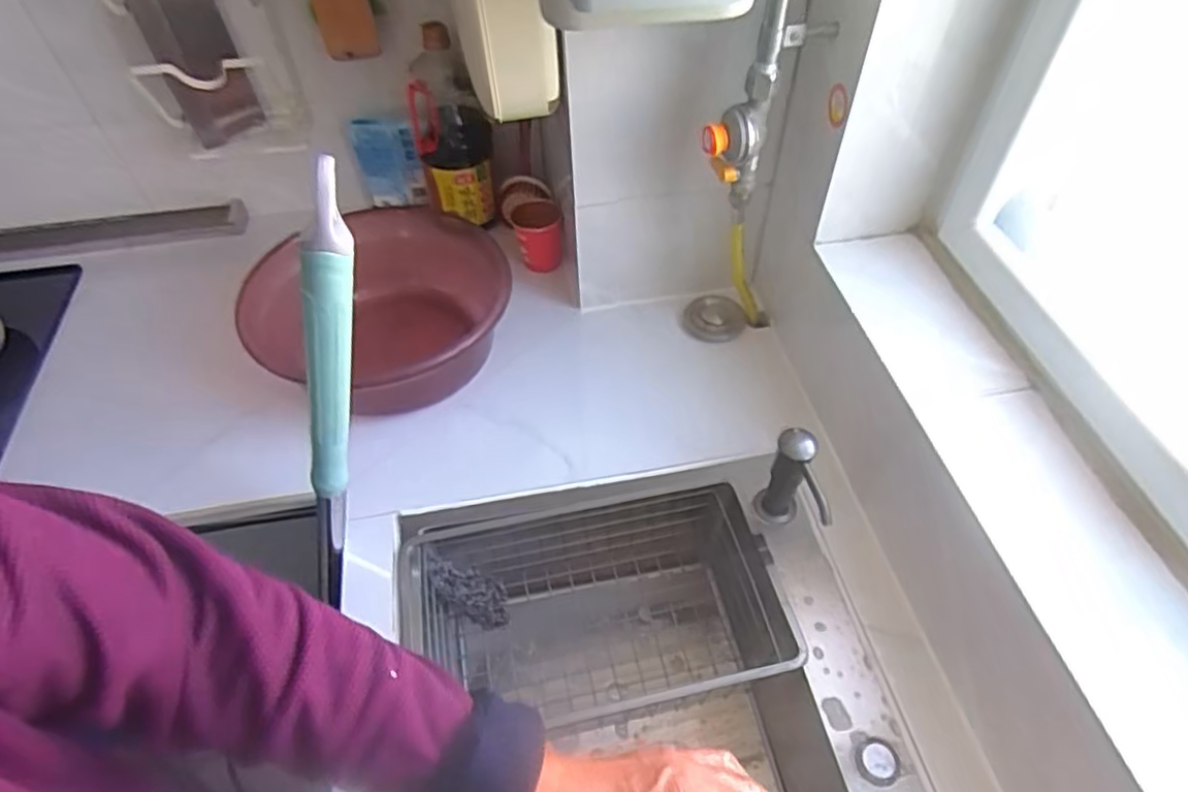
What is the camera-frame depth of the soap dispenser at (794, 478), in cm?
68.5
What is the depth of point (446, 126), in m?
0.905
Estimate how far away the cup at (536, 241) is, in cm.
97.1
